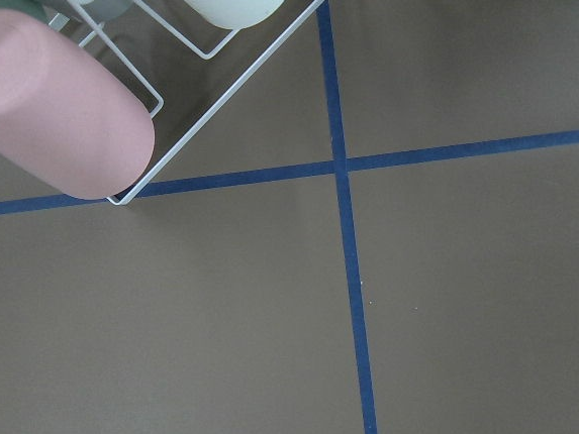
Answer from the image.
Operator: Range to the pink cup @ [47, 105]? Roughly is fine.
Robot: As far as I can tell, the pink cup @ [47, 105] is 22 cm from the camera.
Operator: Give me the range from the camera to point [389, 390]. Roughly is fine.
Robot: The z-distance from the camera to point [389, 390] is 36 cm.
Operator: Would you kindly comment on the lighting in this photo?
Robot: The lighting is rather dim and soft, but the objects are still clear to see.
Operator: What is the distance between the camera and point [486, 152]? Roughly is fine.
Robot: From where the picture was taken, point [486, 152] is about 35 cm away.
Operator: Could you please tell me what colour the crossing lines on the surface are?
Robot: The crossing lines are dark blue.
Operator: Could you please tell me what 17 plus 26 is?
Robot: It's 43.
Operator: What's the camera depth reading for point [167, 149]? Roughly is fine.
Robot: Measured from the camera, point [167, 149] is 36 cm away.
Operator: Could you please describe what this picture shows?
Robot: A white wire rack holding a few rounded, cup-like items sits in the upper left of a plain surface marked with crossing lines.
